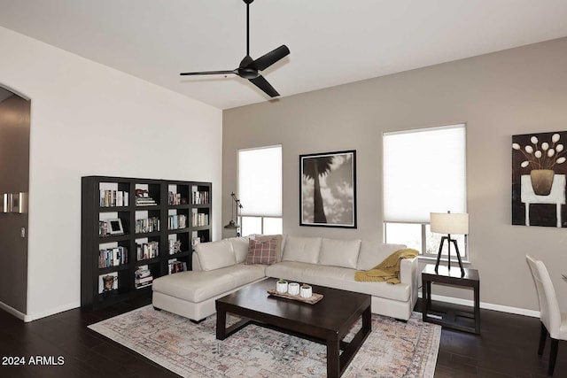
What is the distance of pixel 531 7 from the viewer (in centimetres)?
310

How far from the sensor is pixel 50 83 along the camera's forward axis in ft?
13.0

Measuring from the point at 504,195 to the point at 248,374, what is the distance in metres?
3.81

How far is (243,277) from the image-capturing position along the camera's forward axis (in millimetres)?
4266

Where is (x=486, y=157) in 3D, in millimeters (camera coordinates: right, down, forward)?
(2749, -431, 4094)

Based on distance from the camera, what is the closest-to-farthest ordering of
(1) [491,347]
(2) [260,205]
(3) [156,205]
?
1. (1) [491,347]
2. (3) [156,205]
3. (2) [260,205]

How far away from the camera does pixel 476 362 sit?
9.14 ft

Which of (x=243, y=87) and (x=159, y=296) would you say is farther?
(x=243, y=87)

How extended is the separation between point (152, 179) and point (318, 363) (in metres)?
3.89

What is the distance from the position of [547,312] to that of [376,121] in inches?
128

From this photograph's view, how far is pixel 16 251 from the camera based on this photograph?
3.96 meters

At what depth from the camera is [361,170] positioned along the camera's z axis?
5.02 meters

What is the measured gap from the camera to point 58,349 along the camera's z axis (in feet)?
9.96

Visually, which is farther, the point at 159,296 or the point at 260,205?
the point at 260,205

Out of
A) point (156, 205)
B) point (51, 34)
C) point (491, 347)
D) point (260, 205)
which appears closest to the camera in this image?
point (491, 347)

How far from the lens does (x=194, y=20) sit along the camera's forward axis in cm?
335

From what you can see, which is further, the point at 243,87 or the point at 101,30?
the point at 243,87

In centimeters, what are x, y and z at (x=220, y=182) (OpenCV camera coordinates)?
(-139, -14, 663)

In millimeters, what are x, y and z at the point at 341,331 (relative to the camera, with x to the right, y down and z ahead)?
(492, 1209, 2566)

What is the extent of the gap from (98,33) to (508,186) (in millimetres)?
5471

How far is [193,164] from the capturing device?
6023 millimetres

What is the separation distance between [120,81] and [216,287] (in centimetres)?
353

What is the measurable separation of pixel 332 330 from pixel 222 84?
4294mm
